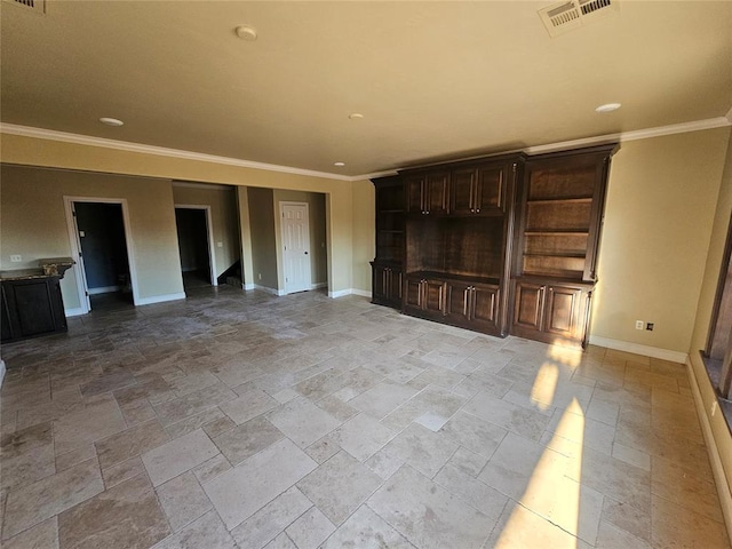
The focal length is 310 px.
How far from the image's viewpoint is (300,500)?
1.78 m

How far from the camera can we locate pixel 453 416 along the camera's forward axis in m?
2.56

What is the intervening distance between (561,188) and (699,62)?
6.89ft

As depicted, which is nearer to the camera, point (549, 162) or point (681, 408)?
point (681, 408)

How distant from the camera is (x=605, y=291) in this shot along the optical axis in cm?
386

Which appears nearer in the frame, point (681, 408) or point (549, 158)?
point (681, 408)

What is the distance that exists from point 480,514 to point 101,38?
347cm

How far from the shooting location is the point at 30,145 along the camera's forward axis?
130 inches

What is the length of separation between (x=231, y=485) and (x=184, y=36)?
2.67m

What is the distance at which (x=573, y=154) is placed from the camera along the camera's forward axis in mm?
3725

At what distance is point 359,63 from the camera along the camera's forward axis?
80.0 inches

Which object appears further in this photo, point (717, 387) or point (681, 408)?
point (681, 408)

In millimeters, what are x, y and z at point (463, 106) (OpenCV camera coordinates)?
(879, -1506, 2746)

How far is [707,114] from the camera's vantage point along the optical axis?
293cm

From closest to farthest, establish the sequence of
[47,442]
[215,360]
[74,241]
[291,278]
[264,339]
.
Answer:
1. [47,442]
2. [215,360]
3. [264,339]
4. [74,241]
5. [291,278]

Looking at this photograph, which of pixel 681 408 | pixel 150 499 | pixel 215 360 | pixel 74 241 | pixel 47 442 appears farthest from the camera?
pixel 74 241

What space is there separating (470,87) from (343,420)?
2.83 meters

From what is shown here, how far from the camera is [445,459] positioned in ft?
6.88

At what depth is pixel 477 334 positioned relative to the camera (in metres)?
4.43

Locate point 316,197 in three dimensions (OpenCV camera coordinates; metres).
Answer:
(-1.18, -1.84, 7.27)

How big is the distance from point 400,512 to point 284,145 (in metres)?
4.01

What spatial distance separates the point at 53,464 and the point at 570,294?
5060 mm

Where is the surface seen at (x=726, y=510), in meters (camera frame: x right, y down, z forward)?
(1.97, 1.29, 1.67)
